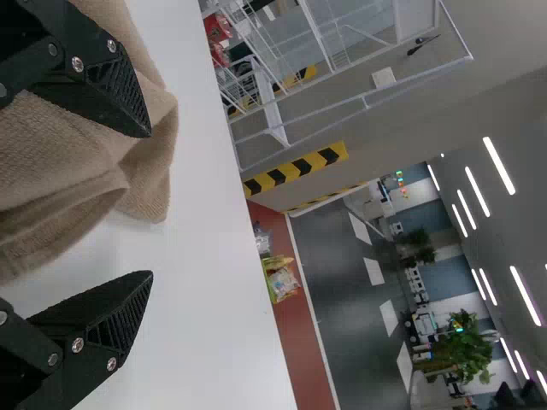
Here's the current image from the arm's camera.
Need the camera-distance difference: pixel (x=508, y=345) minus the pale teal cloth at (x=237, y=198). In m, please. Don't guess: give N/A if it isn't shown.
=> N/A
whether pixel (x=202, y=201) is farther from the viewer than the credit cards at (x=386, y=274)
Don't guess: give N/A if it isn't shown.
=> N/A
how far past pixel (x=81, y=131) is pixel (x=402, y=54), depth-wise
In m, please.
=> 1.89
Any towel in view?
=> yes
